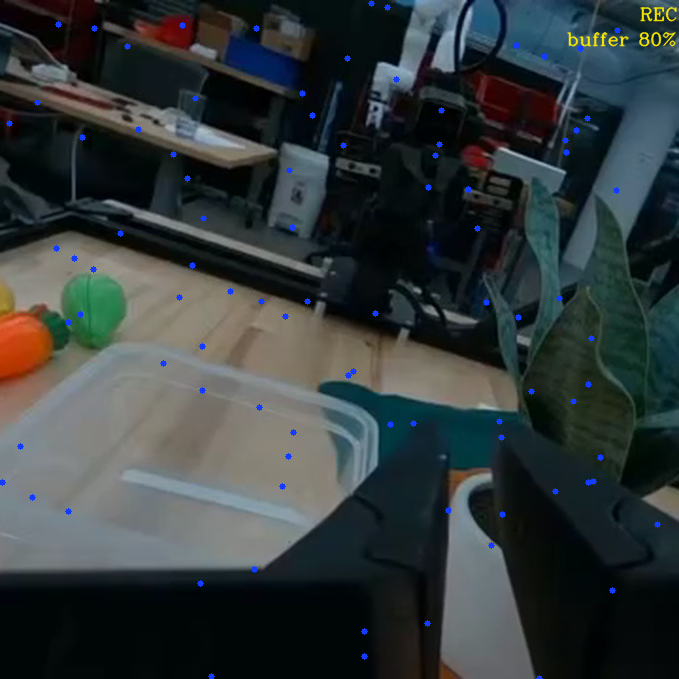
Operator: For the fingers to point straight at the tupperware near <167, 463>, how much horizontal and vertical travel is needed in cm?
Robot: Left by 17.0 cm / down by 14.8 cm.
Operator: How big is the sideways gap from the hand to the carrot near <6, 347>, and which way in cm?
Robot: Left by 28.1 cm.
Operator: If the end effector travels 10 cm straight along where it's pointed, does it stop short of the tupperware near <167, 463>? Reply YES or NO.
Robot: YES.
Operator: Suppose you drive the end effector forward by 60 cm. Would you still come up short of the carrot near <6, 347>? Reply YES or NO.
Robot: NO.
